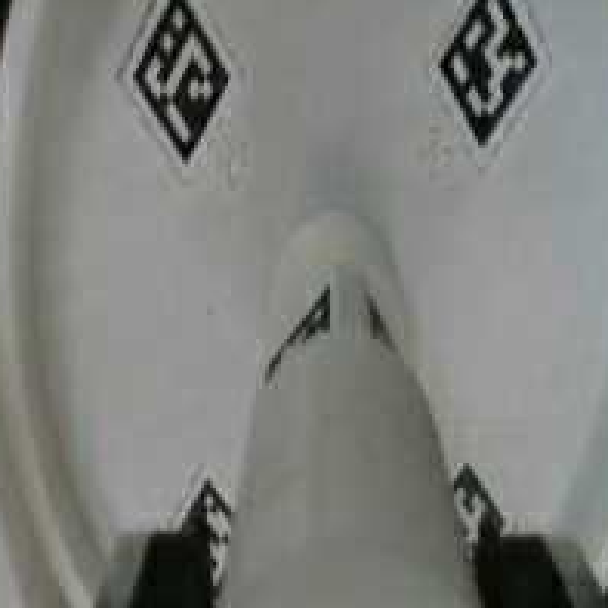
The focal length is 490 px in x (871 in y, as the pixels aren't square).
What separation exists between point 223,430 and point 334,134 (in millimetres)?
68

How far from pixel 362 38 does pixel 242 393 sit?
0.248ft

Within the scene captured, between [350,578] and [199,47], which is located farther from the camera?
[199,47]

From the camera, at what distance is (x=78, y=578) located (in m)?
0.168

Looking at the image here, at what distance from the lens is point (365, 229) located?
0.503 ft

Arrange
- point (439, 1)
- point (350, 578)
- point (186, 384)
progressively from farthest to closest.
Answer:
point (186, 384) → point (439, 1) → point (350, 578)

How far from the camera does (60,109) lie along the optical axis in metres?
0.148

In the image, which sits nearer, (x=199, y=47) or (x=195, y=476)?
(x=199, y=47)

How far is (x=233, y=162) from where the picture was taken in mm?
151

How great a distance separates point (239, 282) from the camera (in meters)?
0.159

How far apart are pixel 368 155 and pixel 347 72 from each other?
0.016 m

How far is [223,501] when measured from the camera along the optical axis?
0.174 metres

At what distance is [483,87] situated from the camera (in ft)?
0.480

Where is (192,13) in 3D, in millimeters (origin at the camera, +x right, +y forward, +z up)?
(-32, 143, 48)

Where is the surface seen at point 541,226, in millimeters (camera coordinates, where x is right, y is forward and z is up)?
(75, 154, 14)

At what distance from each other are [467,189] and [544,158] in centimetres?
2.4

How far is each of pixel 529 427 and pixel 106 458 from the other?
146 millimetres

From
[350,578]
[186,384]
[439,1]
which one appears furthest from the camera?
[186,384]

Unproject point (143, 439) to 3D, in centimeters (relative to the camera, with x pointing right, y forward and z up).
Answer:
(-5.5, 16.9, -2.6)

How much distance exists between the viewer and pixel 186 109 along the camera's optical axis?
0.149m

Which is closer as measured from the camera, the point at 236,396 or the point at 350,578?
the point at 350,578

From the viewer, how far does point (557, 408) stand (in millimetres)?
166

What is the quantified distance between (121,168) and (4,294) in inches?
1.58
